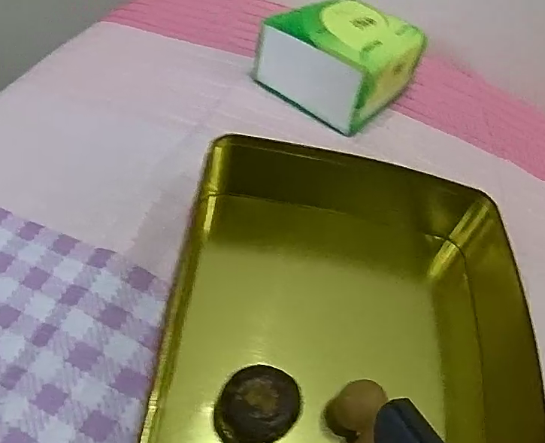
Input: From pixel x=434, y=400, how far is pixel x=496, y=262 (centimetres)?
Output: They're about 8.8 centimetres apart.
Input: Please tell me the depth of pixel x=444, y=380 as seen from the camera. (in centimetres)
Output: Maybe 23.3 centimetres.
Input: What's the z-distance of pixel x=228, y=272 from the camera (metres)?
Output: Roughly 0.249 metres.
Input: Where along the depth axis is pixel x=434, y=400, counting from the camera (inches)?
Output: About 8.8 inches.
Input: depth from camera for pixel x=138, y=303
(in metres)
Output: Around 0.227 metres.
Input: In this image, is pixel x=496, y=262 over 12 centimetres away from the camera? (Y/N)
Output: Y
